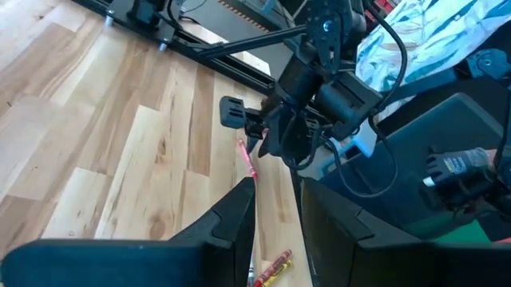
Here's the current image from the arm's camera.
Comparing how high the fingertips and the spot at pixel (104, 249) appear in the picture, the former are higher.
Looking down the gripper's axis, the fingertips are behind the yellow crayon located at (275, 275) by 7.4 inches.
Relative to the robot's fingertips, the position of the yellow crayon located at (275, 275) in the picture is lower.
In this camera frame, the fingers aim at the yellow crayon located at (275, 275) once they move down.
